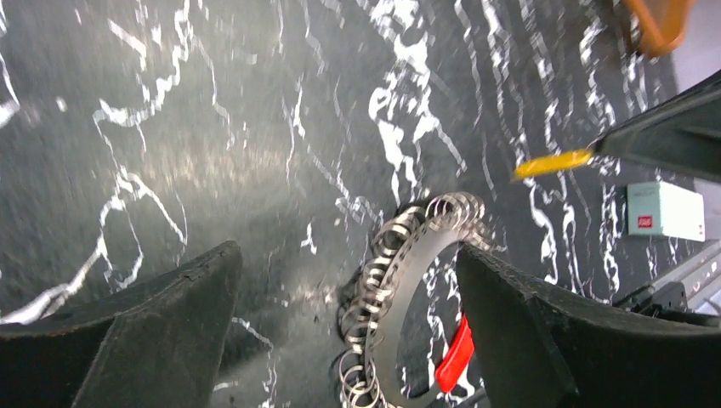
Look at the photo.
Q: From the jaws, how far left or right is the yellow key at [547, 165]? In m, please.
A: 0.129 right
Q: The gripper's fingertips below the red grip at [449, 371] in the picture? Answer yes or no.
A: no
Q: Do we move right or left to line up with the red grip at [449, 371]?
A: right
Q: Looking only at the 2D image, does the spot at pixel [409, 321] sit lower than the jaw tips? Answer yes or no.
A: yes
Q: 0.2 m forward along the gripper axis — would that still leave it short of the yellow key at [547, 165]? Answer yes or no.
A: no
